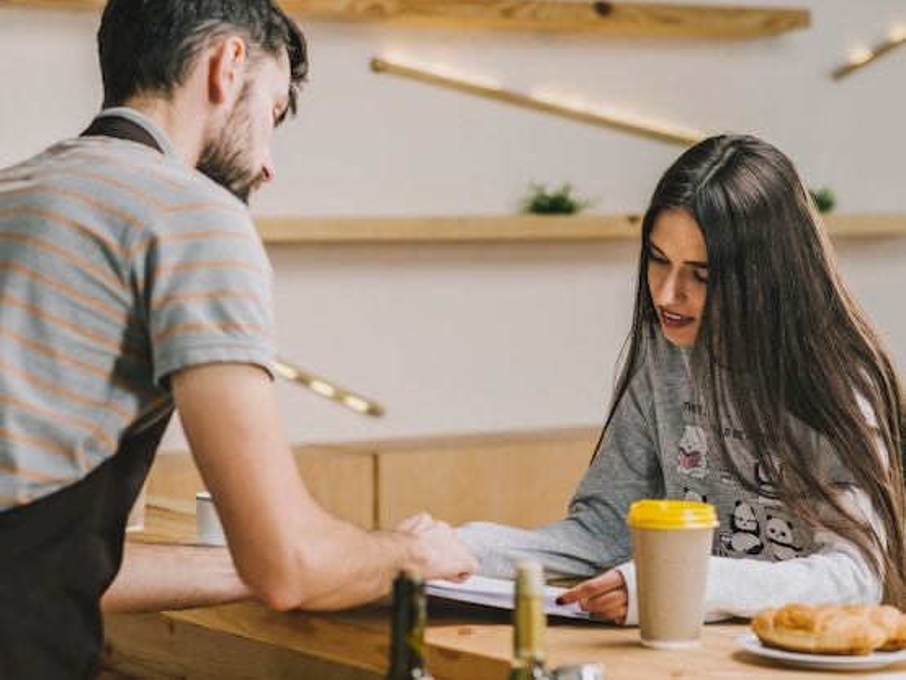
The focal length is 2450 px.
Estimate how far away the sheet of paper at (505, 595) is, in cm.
259.0
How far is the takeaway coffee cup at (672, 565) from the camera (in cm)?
243.6
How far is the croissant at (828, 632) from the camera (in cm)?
234.5
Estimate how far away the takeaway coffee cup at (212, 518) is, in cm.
294.0
